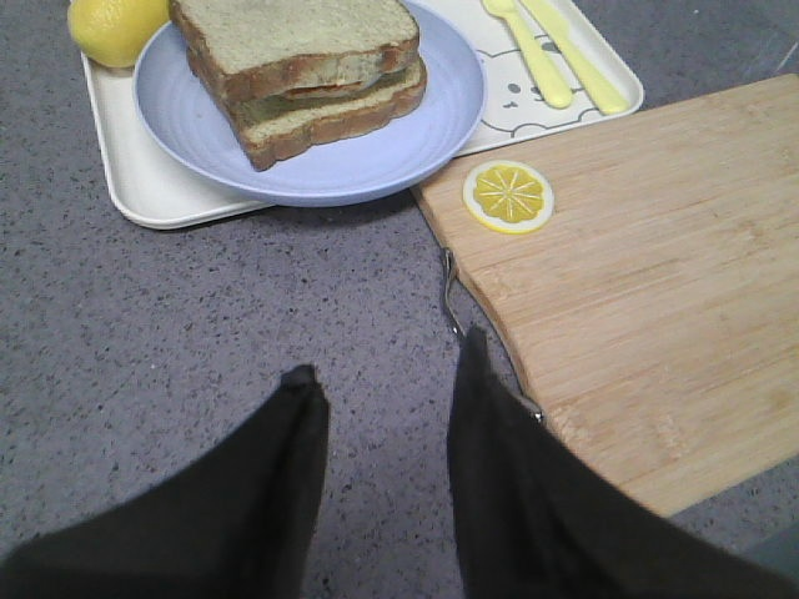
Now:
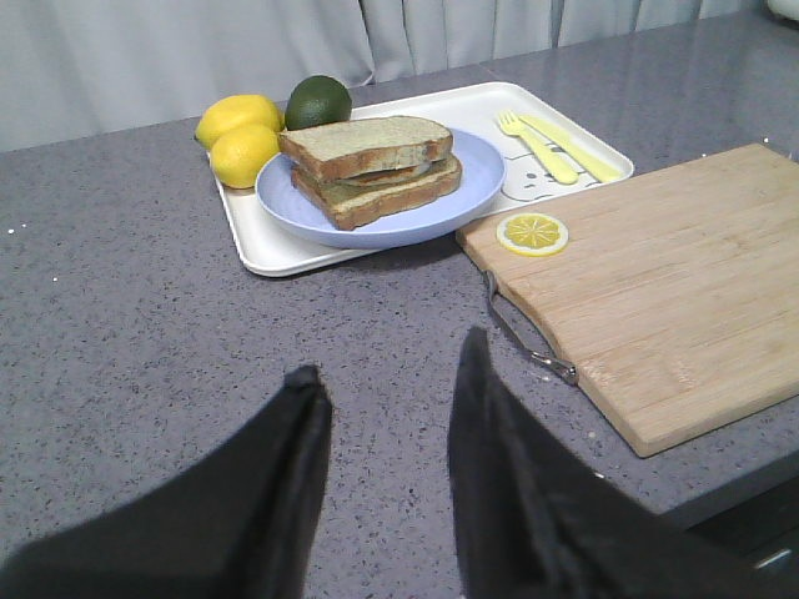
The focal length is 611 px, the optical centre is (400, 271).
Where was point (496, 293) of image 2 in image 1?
[454, 280]
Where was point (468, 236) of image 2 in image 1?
[427, 191]
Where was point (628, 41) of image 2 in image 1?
out of view
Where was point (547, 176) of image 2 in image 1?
[534, 91]
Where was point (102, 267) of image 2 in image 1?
out of view
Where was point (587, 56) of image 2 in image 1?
out of view
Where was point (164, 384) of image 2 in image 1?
[0, 398]
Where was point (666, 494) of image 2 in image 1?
hidden
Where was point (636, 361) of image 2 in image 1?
[618, 413]
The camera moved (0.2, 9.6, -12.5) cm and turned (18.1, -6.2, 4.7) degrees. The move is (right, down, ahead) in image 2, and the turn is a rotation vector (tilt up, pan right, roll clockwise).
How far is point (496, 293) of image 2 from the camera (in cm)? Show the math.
In image 1: (454, 280)
Lens distortion: small
Corrected for the turn = (454, 280) rotated by (-18.1, 6.2, -4.7) degrees = (536, 475)
Disparity in y = 475 - 293 = 182 px
Pixels from centre = 475 - 271 = 204 px
Depth = (focal length * move down - pixels from centre * move ahead) / disparity = (611 * 9.6 - 204 * (-12.5)) / 182 = (5865.6 - (-2550)) / 182 = 8415.6 / 182 = 46.2 cm
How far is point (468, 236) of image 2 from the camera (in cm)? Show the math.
In image 1: (427, 191)
Lens distortion: small
Corrected for the turn = (427, 191) rotated by (-18.1, 6.2, -4.7) degrees = (496, 381)
Disparity in y = 381 - 236 = 145 px
Pixels from centre = 381 - 271 = 110 px
Depth = (focal length * move down - pixels from centre * move ahead) / disparity = (611 * 9.6 - 110 * (-12.5)) / 145 = (5865.6 - (-1375)) / 145 = 7240.6 / 145 = 49.9 cm
